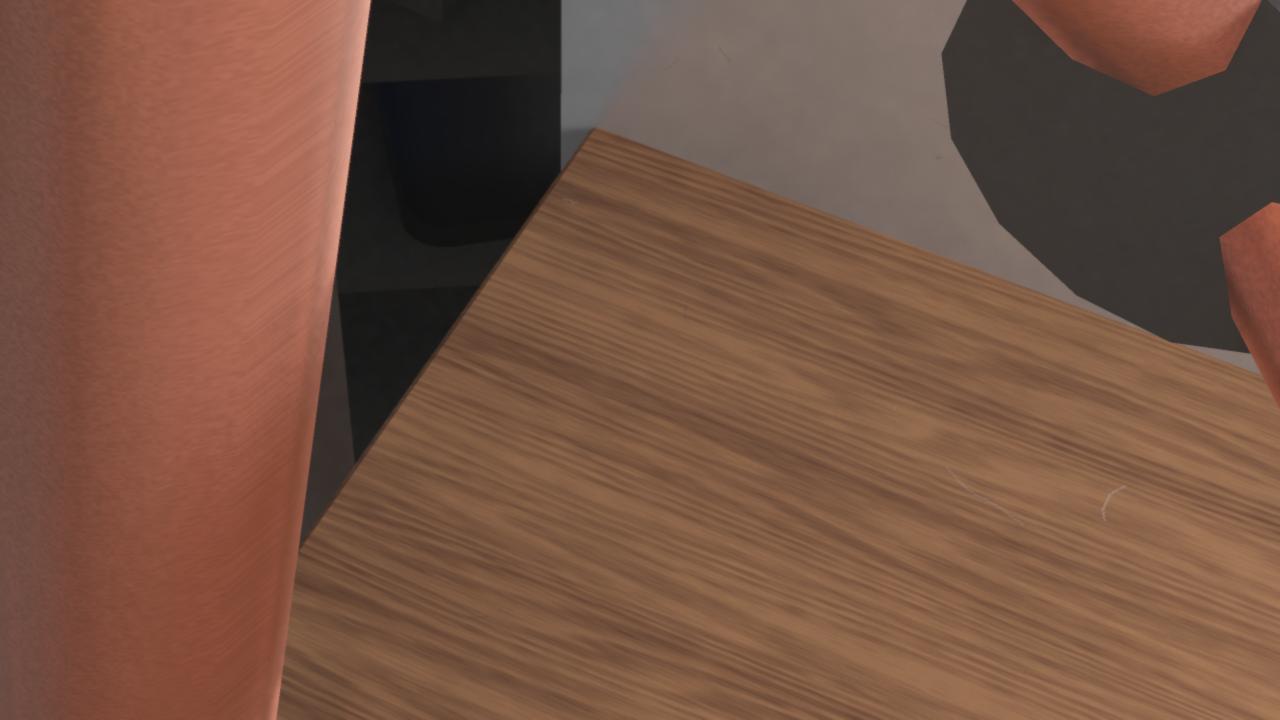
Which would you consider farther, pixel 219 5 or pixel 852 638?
pixel 852 638

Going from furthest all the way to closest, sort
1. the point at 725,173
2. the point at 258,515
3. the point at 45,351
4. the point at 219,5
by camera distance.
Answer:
the point at 725,173 → the point at 258,515 → the point at 45,351 → the point at 219,5

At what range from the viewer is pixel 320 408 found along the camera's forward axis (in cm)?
99.6

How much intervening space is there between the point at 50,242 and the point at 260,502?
0.07 m

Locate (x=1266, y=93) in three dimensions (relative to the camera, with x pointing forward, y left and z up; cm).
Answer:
(32.1, -7.6, 3.2)

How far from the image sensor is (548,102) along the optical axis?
1.76 m

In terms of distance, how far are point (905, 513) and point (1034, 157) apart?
1.220 feet

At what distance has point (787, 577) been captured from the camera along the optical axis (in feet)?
2.31

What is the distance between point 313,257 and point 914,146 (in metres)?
0.44

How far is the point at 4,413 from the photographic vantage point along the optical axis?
34.3cm

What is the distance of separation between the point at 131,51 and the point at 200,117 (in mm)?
14

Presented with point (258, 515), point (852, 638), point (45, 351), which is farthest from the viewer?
point (852, 638)

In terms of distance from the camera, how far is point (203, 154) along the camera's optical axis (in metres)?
0.29

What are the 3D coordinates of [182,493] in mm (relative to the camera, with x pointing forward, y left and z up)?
(353, 61, -18)

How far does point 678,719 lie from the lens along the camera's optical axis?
0.68 metres

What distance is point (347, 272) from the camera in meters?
1.67

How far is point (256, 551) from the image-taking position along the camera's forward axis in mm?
381

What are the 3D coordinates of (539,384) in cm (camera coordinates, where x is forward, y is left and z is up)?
(74.2, 2.8, -0.7)

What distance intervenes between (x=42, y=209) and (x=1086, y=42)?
0.413 feet

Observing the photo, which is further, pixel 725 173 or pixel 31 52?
pixel 725 173

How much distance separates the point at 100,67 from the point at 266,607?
141 mm

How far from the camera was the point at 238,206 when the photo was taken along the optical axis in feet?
0.99

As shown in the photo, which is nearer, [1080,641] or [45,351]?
[45,351]
